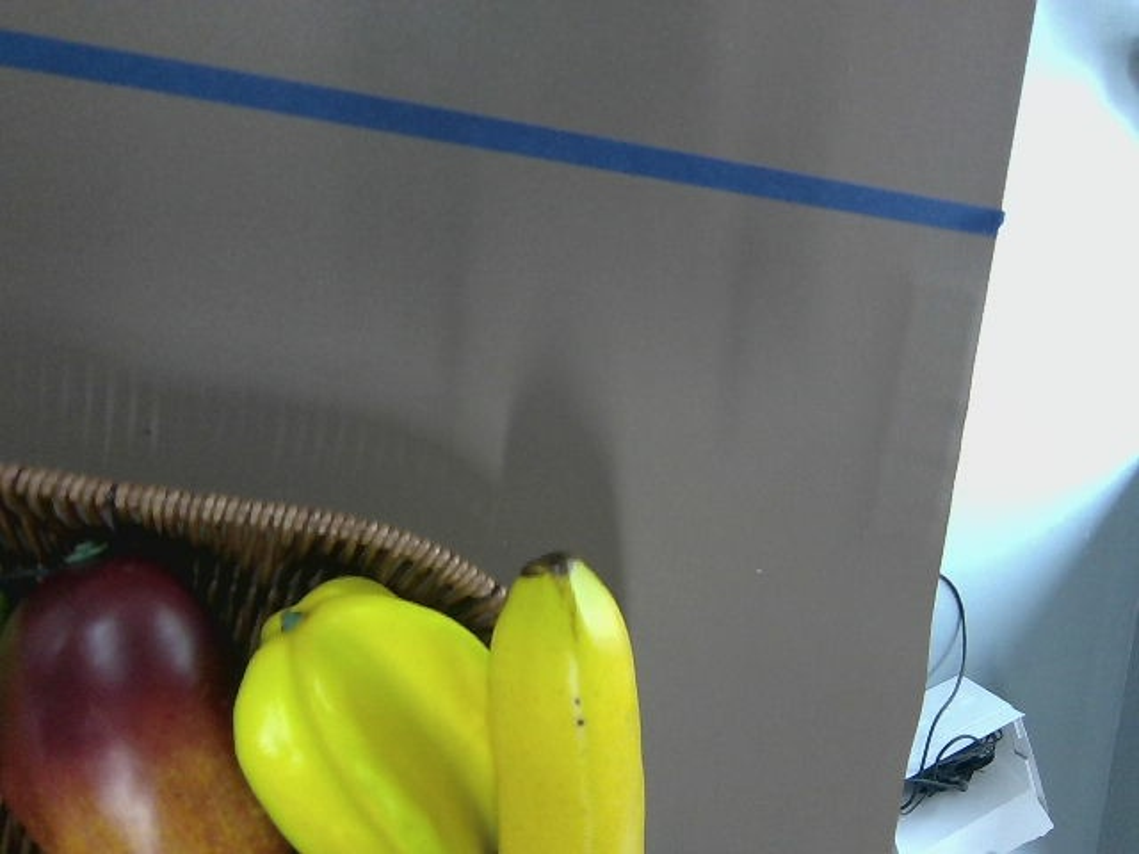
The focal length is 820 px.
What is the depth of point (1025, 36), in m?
0.308
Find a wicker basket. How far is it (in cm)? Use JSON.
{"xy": [251, 555], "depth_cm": 24.5}
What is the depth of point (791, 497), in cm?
31.1
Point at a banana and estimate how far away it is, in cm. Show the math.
Pixel: (563, 676)
Endpoints: (490, 710), (636, 701)
Size in pixels = √((636 - 490)² + (710 - 701)²) = 146 px
Actual size ≈ 3.8 cm
Distance from the camera = focal length × actual size / size in pixels = 820 × 3.8 / 146 = 21.3 cm
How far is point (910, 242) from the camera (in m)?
0.308
